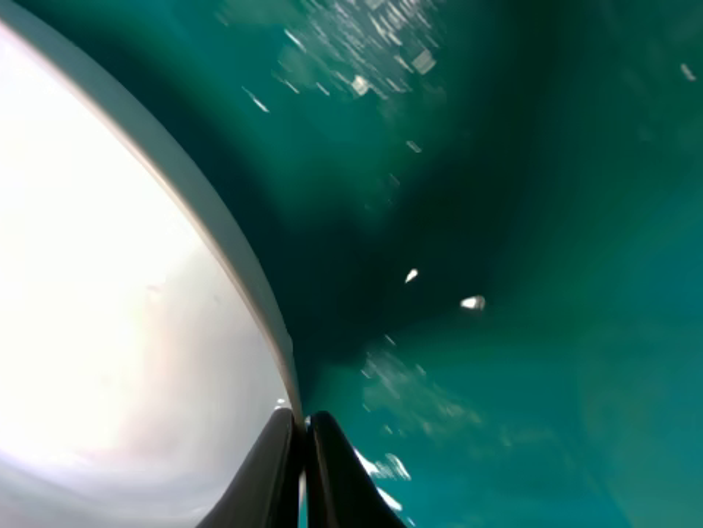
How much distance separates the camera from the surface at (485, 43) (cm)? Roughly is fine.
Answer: Approximately 7 cm.
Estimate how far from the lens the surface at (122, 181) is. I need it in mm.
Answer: Approximately 90 mm.
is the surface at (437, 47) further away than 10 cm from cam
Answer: No.
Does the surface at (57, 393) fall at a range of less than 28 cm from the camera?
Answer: Yes.
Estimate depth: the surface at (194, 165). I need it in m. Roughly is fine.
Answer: Approximately 0.09 m.
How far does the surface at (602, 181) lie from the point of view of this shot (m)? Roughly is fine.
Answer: Approximately 0.08 m.
